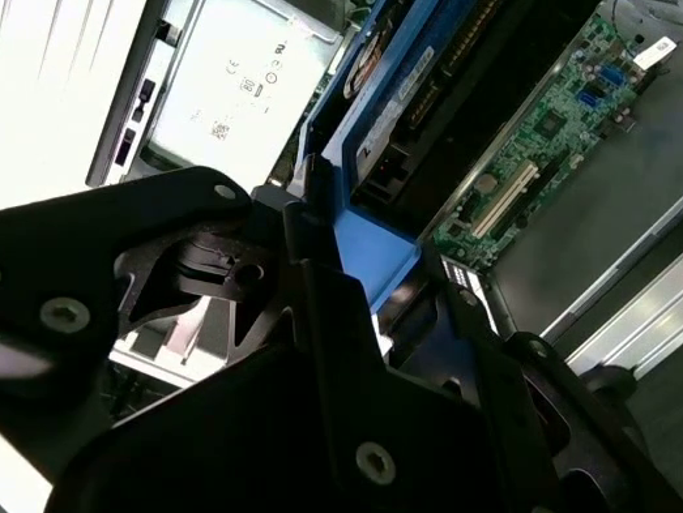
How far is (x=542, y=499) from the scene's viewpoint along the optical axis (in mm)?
77

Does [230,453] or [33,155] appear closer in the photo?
[230,453]

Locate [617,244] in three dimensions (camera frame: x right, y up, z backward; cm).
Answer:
(19.2, 0.8, -36.3)

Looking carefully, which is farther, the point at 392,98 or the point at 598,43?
the point at 598,43

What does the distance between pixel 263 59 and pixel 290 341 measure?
0.242m

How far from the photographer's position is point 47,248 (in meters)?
0.074

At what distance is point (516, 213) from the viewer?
0.497m

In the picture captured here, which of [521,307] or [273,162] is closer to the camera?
[273,162]

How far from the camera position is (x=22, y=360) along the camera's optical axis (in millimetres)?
62

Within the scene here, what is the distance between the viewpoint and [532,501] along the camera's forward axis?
0.075m

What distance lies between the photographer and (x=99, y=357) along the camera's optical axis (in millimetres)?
66

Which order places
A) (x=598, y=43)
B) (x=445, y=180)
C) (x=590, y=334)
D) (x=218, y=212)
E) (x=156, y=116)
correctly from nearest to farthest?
(x=218, y=212) → (x=445, y=180) → (x=156, y=116) → (x=590, y=334) → (x=598, y=43)

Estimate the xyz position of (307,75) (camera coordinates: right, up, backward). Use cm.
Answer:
(-2.0, 10.5, -29.7)

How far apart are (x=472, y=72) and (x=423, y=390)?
0.253ft

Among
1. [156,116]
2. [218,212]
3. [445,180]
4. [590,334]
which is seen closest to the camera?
[218,212]

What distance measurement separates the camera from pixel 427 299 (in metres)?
0.129

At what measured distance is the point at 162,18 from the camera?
27.1 centimetres

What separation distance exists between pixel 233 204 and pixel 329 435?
5.5 cm

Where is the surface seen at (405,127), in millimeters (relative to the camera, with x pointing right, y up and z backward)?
(16, 33, -131)

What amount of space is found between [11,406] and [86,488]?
18mm

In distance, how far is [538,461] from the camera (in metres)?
0.083

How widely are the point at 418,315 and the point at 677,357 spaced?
1.878m

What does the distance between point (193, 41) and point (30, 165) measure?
1.033 ft
